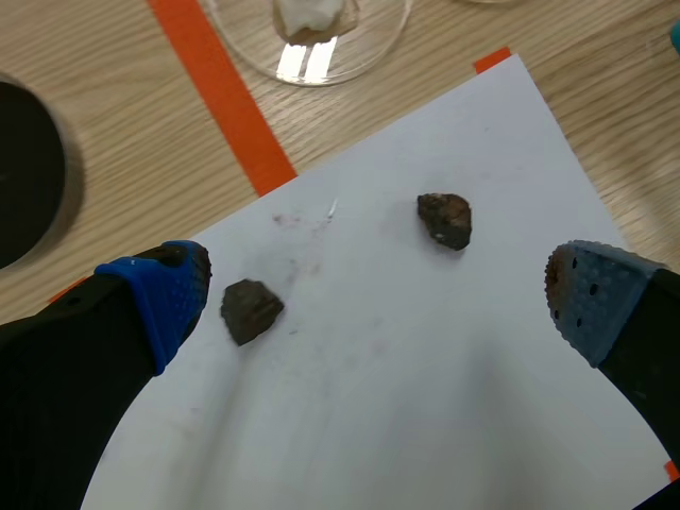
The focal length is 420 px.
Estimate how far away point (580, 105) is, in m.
0.20
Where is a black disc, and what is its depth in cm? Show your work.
Pixel: (27, 181)
Edges: (33, 94), (33, 247)
Span in the image = 247 - 94 = 153 px
Real span ≈ 6.7 cm
Distance = focal length × real span / span in the image = 420 × 6.7 / 153 = 18.4 cm
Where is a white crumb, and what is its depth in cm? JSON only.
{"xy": [309, 16], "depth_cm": 18.0}
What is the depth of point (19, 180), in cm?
17.8
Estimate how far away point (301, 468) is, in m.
0.18
